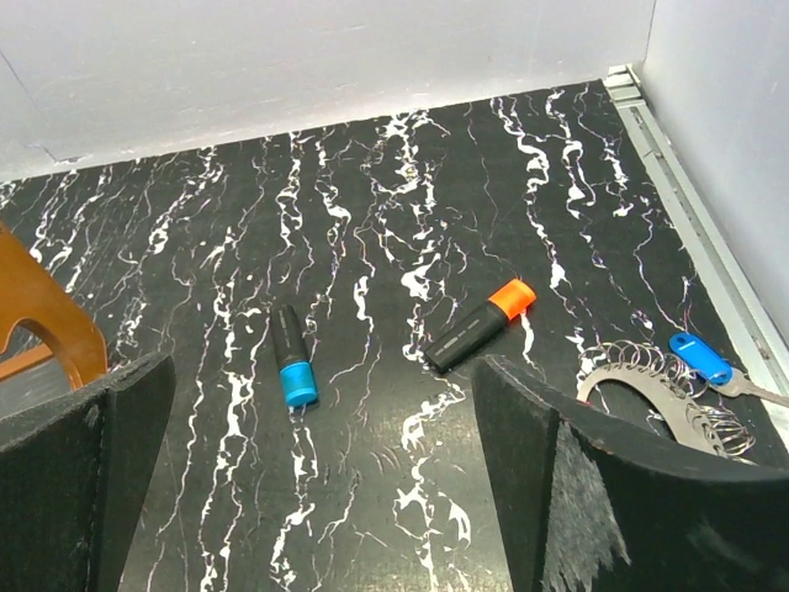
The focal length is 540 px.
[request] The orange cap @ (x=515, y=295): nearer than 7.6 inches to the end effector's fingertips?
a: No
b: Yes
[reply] a
